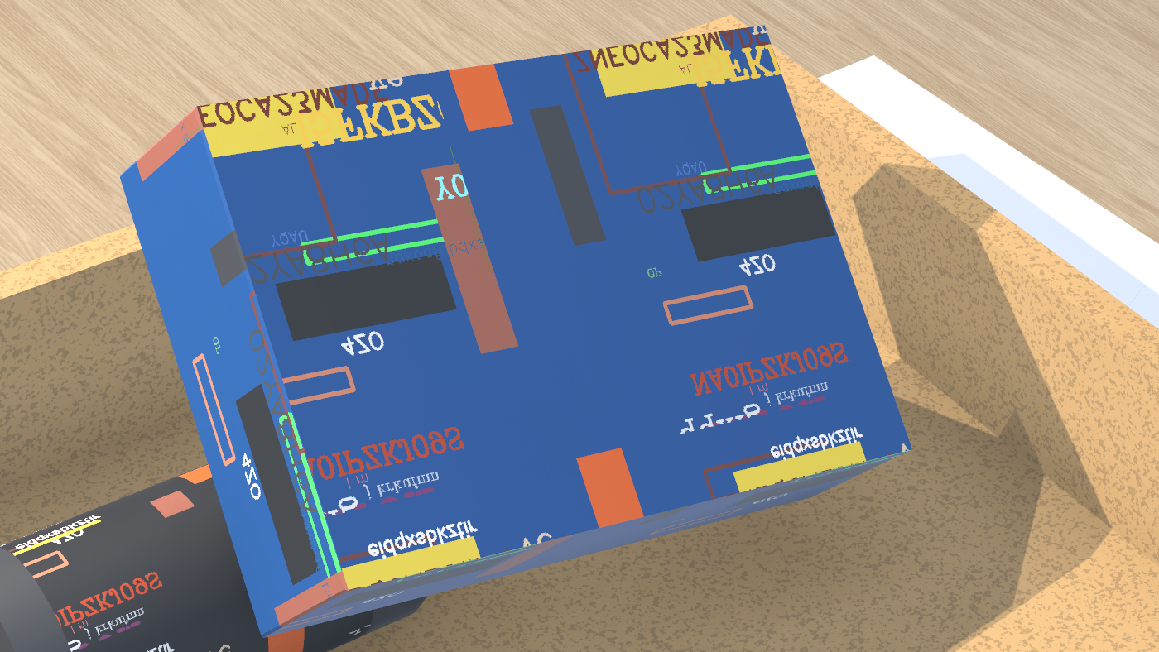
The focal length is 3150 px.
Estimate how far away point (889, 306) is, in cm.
108.7
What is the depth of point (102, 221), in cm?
276.8
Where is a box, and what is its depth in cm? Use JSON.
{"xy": [506, 316], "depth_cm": 91.2}
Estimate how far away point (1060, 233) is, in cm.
115.9
